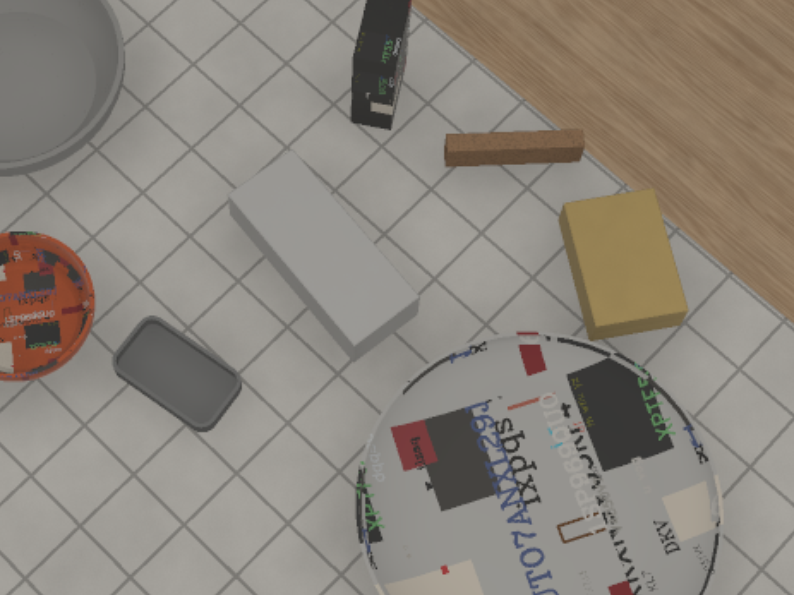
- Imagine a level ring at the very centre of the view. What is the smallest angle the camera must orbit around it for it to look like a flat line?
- ~69°
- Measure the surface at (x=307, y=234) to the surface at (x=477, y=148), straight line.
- ~12 centimetres
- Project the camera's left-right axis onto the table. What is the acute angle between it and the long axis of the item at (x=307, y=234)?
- ~51°
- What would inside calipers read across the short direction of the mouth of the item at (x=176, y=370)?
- ~4 centimetres
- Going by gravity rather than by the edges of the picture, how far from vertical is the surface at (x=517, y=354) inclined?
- ~60°
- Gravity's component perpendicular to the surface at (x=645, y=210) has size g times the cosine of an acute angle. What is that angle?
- ~0°
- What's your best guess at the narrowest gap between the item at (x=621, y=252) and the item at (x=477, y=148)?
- ~4 centimetres
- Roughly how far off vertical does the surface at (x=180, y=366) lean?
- ~90°
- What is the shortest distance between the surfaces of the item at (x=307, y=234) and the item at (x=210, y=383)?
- ~6 centimetres
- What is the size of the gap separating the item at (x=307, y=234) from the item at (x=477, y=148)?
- ~8 centimetres
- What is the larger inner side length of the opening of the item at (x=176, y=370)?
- ~7 centimetres
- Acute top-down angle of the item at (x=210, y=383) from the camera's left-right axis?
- ~35°
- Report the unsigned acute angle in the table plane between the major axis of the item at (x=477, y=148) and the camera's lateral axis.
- ~3°
